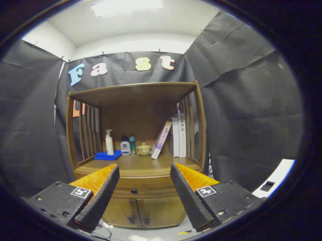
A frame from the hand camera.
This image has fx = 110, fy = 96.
(1) I need to know which is nearer the camera, the point at <181, 146> or the point at <72, 130>.
Solution: The point at <72, 130>.
(2) Is the countertop located at <140, 166> out past 110 centimetres from the camera?
Solution: No.
(3) How far is the point at <67, 160> from me, looking through this camera? (in cm)
Solution: About 78.1 centimetres.
(4) What is the depth value of the point at <115, 70>? (in cm)
Solution: About 108.2 centimetres.
(5) If you stretched a string from the countertop located at <140, 166> straight to the point at <115, 70>, how long would it be? (in cm)
Solution: About 122.0 centimetres.
